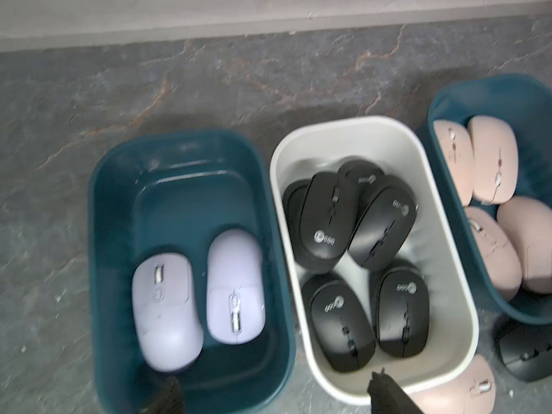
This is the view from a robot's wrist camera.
- Which way must the camera pan, left or right, for the matte black mouse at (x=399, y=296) to leave the frame without ever passing the middle?
- Left
- From the camera's perspective, if the gripper moves sideways to knock the binned black mice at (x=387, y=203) aside, is the gripper side farthest from the binned black mice its left or right?
- Left
- If I crop the image to keep only what lies left of the gripper, will the matte black mouse still be in the crop?
- No
- If you crop this photo from the top edge downward, is the matte black mouse the last of the two to be cut away, compared with the binned black mice?
- Yes
- In the camera view, which side of the binned black mice, left or right, faces toward the gripper?
- Left
